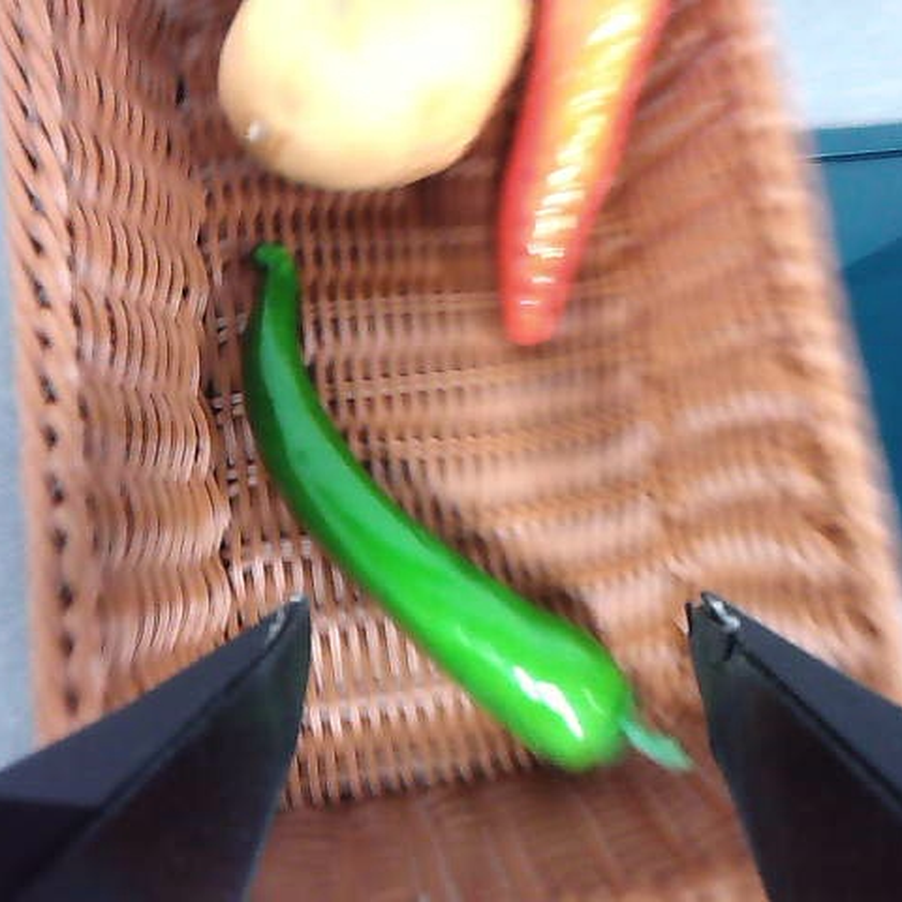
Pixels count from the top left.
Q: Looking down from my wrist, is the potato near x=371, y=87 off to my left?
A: Yes.
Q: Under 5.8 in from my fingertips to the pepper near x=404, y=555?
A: Yes.
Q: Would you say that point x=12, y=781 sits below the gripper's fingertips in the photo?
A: Yes.
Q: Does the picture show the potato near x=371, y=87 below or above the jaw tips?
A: Above.
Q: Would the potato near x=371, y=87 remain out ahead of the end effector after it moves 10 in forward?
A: No.
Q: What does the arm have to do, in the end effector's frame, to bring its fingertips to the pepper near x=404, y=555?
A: 1.0 in to the left / 1.2 in down / 3.3 in forward.
